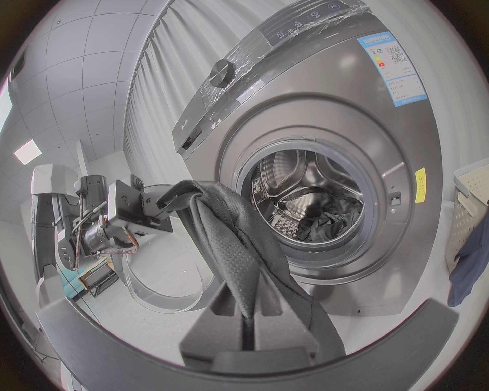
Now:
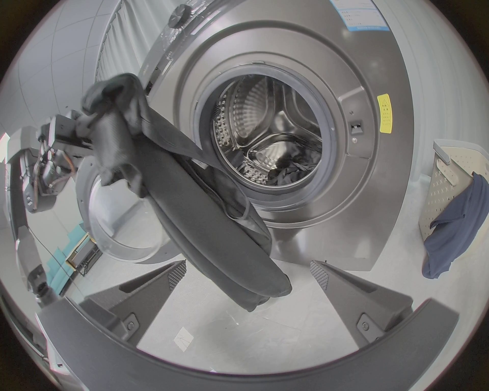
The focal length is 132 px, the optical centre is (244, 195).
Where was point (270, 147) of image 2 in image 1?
[301, 198]
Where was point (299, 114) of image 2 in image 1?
[329, 167]
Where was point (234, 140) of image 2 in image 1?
[265, 190]
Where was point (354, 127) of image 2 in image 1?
[394, 199]
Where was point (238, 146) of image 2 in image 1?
[268, 195]
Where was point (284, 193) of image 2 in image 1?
[322, 250]
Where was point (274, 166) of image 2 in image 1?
[303, 214]
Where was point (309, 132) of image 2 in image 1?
[338, 183]
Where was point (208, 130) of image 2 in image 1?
[249, 190]
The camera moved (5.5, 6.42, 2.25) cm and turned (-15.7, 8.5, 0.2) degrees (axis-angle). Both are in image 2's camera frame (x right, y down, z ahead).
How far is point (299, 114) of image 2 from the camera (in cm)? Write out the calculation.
Match in image 1: (329, 167)
Lens distortion: too large to triangulate
Depth: about 39.8 cm
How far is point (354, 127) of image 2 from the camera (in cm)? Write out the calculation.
Match in image 1: (394, 199)
Lens distortion: too large to triangulate
Depth: about 14.8 cm
